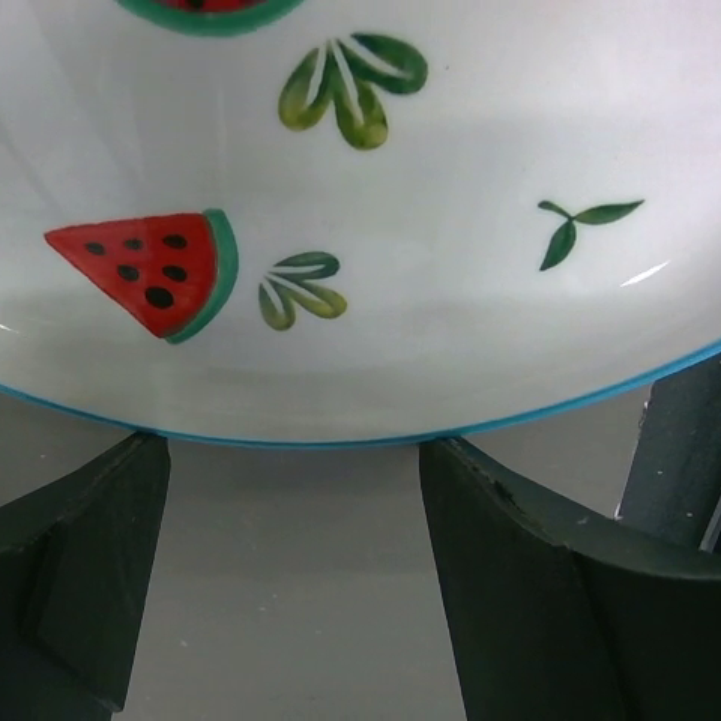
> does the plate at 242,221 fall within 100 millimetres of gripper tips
yes
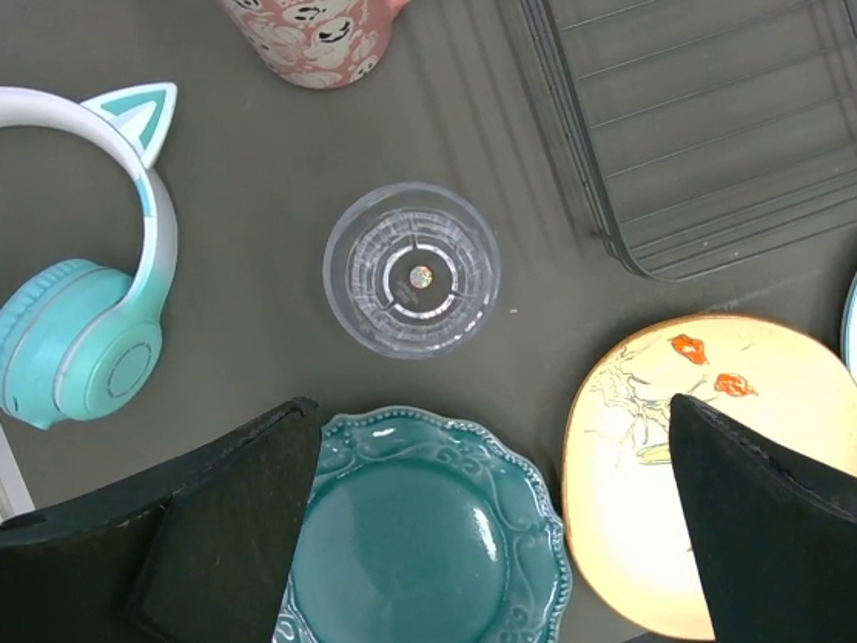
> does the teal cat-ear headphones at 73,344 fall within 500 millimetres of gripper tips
yes
